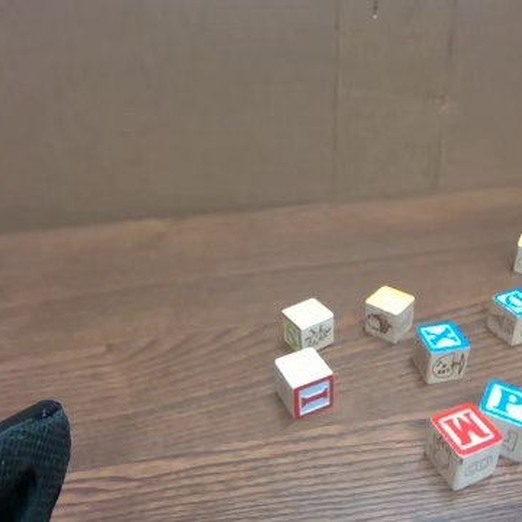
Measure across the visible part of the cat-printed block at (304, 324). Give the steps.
Real size ≈ 3.9 cm
Edges: (283, 326), (333, 322)
Apparent size = √((333 - 283)² + (326 - 322)²) = 50 px
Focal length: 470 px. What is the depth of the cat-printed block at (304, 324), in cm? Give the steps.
Depth = focal length × real size / apparent size = 470 × 3.9 / 50 = 36.7 cm
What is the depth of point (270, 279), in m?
0.47
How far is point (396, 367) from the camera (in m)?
0.35
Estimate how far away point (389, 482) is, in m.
0.27
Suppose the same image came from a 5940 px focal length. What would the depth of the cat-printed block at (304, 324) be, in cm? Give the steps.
Depth = focal length × real size / apparent size = 5940 × 3.9 / 50 = 463.3 cm
